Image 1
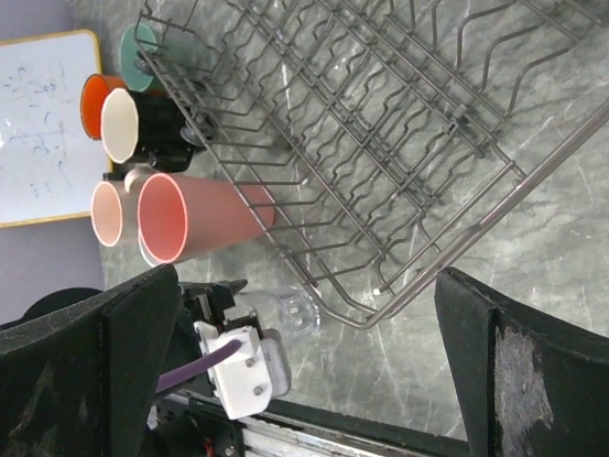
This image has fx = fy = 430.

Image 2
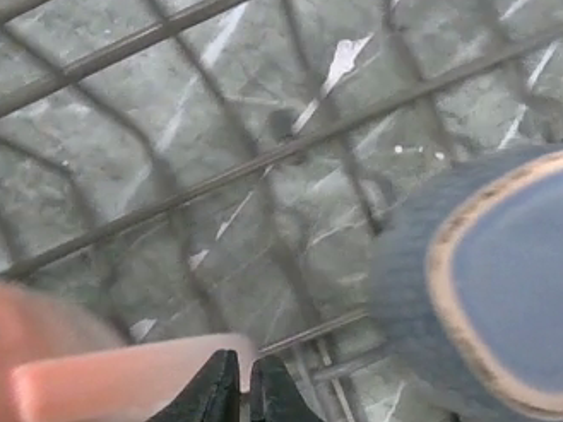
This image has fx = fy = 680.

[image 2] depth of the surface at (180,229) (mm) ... 225
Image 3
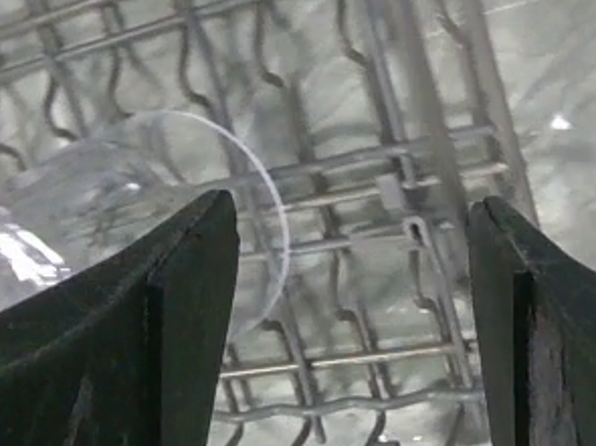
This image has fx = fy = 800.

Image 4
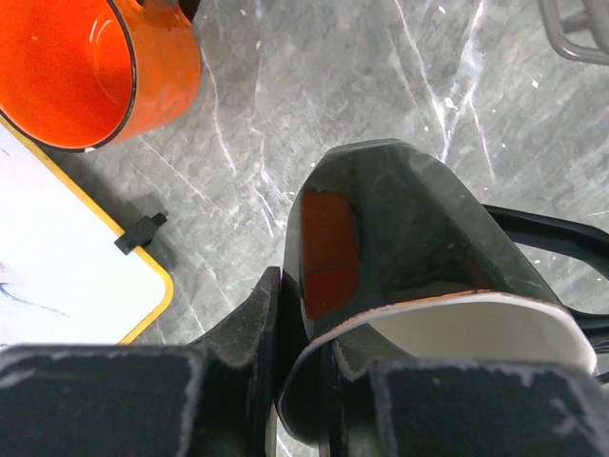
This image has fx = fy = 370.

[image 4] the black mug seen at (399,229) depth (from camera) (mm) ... 96
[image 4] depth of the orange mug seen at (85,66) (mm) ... 242
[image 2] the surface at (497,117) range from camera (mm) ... 216
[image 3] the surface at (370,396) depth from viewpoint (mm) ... 291
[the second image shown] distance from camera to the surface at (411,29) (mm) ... 223
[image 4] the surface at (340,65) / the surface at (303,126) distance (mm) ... 44
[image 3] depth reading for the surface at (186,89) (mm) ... 276
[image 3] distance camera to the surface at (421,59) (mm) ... 239
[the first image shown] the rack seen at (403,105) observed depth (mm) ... 387
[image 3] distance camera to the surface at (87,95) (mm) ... 293
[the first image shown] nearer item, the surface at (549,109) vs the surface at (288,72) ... surface at (549,109)
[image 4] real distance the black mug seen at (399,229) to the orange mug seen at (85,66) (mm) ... 246
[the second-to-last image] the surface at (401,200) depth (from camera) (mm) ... 259
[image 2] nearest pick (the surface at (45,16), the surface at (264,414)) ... surface at (264,414)
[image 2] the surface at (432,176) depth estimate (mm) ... 214
